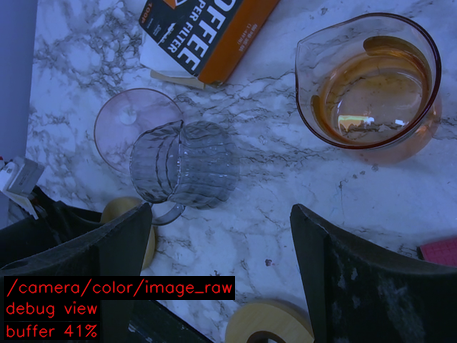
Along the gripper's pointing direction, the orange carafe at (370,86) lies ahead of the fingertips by one hundred forty-eight millimetres.
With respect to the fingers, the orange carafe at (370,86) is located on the right.
